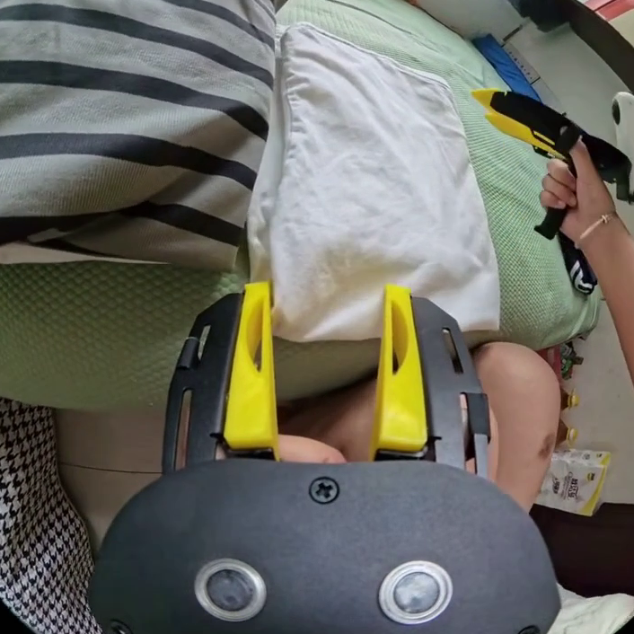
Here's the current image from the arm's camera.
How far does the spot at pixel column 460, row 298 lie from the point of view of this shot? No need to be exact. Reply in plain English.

The spot at pixel column 460, row 298 lies at roughly 23 centimeters from the camera.

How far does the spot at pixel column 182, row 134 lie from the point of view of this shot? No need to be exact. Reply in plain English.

The spot at pixel column 182, row 134 lies at roughly 9 centimeters from the camera.

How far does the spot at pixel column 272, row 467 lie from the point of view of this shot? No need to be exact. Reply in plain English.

The spot at pixel column 272, row 467 lies at roughly 5 centimeters from the camera.

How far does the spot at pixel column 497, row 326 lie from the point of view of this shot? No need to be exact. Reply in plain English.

The spot at pixel column 497, row 326 lies at roughly 26 centimeters from the camera.

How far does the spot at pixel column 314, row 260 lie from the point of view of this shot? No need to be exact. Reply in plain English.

The spot at pixel column 314, row 260 lies at roughly 18 centimeters from the camera.

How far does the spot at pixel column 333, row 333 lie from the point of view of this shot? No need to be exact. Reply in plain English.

The spot at pixel column 333, row 333 lies at roughly 19 centimeters from the camera.

